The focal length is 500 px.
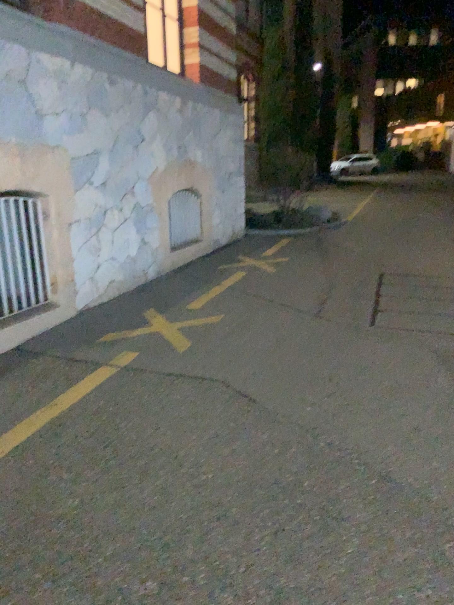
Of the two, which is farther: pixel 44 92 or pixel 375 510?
pixel 44 92

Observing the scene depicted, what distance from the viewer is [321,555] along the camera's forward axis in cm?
195

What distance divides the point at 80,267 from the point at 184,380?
79.4 inches

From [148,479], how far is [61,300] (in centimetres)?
270

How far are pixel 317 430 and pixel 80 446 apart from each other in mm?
1306

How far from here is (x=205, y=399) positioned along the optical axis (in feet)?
10.5

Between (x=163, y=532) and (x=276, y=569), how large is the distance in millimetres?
485

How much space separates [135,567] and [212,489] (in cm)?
54

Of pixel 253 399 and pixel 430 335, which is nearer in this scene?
pixel 253 399

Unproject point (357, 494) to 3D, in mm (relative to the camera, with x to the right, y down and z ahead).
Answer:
(603, 912, 2295)

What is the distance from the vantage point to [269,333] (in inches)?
170

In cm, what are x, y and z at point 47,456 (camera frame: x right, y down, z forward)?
(-92, 83, 258)

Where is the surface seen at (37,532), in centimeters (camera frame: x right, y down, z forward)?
(-78, 98, 206)

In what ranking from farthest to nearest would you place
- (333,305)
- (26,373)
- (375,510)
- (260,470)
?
(333,305)
(26,373)
(260,470)
(375,510)

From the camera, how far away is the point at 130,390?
333 cm

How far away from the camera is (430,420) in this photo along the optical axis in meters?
2.88

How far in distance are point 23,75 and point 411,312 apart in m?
3.94

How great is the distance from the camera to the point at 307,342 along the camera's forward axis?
13.5 ft

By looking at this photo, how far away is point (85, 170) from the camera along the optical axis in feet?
15.7

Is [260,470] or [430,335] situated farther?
[430,335]

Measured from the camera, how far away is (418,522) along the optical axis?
211 centimetres

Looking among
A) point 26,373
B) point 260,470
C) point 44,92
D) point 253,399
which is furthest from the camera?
point 44,92

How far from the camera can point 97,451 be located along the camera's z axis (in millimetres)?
2629
